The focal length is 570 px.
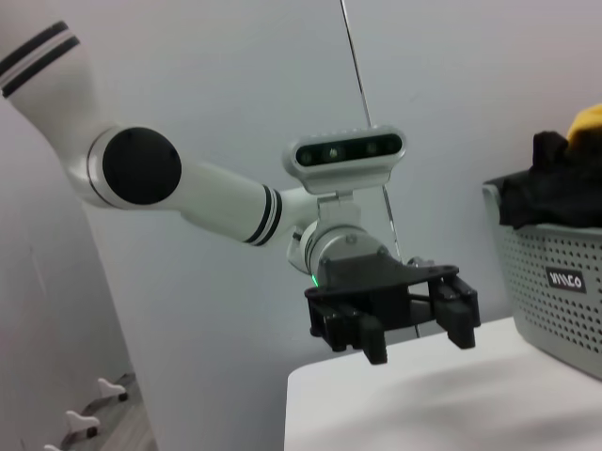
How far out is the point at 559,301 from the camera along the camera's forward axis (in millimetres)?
553

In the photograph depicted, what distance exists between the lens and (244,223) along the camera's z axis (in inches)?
20.26

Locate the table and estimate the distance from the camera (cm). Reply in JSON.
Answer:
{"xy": [452, 403], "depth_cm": 57.1}

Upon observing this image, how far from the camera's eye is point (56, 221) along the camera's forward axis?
99.96 inches

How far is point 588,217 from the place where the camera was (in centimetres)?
48.6

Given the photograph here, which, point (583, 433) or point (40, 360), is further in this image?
point (40, 360)

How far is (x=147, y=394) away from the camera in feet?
2.60

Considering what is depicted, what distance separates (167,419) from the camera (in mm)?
798

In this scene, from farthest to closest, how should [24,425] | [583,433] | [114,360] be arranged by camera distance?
[114,360]
[24,425]
[583,433]

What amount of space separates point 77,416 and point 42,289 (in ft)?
1.79

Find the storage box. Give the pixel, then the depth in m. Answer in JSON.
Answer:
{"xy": [554, 282], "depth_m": 0.551}

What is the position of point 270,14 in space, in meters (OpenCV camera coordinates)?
(-0.047, -0.272, 0.733)

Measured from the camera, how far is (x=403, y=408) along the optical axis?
0.58 meters

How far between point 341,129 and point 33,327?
1919 mm

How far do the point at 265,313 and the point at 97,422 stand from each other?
1820mm

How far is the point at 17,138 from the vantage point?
2.47 meters

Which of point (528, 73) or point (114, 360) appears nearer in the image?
point (528, 73)

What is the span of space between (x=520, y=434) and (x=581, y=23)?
0.53 metres

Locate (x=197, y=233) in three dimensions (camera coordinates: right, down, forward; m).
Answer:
(-0.148, 0.009, 0.762)
